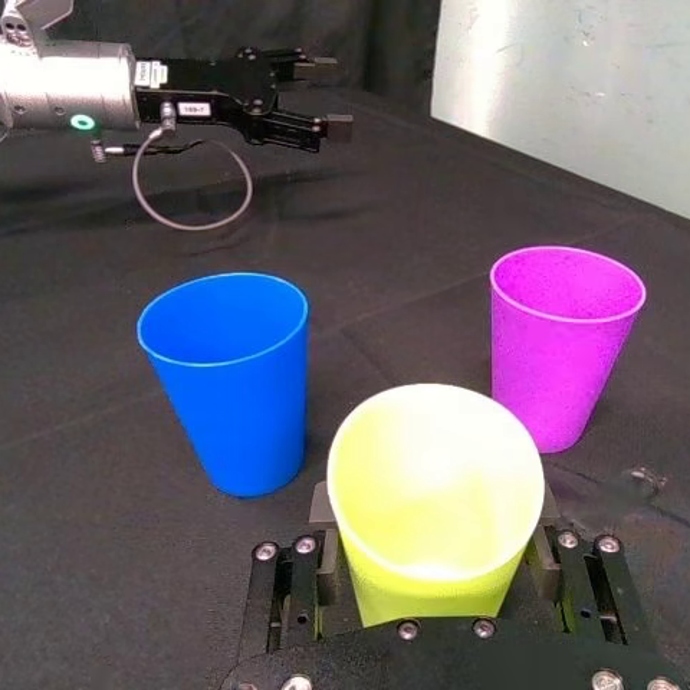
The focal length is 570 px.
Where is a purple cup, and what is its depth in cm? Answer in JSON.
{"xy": [567, 302], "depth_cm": 27.4}
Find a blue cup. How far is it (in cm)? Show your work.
Location: (222, 338)
Edge pixels: (223, 275), (223, 490)
Apparent size = 490 - 275 = 215 px
Physical size: about 9.2 cm
Depth = focal length * physical size / apparent size = 570 * 9.2 / 215 = 24.4 cm
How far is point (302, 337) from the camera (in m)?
0.216
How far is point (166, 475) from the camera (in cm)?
25.7
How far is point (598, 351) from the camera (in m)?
0.223
